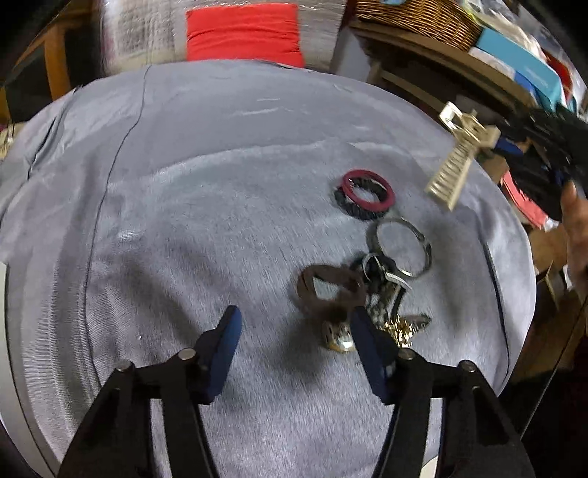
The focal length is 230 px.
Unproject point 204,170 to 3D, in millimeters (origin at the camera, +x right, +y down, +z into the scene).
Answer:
(-91, -86, 211)

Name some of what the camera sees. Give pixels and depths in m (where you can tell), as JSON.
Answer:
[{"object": "gold-toned watch", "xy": [336, 336], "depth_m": 0.134}, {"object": "silver ring", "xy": [402, 245]}, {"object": "cream slatted buckle bracelet", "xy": [459, 154]}, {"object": "brown band", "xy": [331, 287]}, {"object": "grey cloth", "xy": [228, 191], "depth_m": 0.197}, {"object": "red ring", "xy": [368, 191]}]

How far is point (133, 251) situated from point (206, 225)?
0.070m

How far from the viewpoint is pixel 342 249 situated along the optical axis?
0.580 ft

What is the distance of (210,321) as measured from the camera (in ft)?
0.441

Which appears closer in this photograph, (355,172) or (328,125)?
(355,172)

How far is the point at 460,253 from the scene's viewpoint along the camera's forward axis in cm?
19.0

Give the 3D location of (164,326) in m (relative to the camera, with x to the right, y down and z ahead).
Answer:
(-0.084, 0.049, 0.126)

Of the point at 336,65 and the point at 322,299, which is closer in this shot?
the point at 322,299

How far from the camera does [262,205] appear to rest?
0.626 ft

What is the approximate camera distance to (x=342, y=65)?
78.6cm

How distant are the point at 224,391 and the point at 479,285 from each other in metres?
0.248

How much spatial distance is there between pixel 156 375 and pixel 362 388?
12.3 cm

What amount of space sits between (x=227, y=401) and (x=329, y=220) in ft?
0.518

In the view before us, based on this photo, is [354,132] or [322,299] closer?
[322,299]

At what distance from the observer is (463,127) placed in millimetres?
133

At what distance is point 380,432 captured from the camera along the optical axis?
0.110 meters

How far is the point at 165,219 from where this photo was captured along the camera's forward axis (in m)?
0.177
